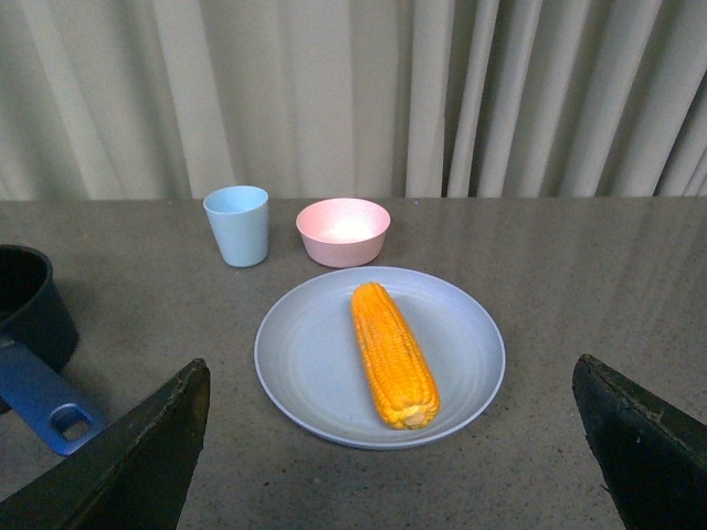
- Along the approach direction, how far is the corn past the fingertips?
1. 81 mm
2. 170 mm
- 2
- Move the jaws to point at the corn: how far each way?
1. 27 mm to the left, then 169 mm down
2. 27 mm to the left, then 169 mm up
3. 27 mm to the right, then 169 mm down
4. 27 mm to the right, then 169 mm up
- 3
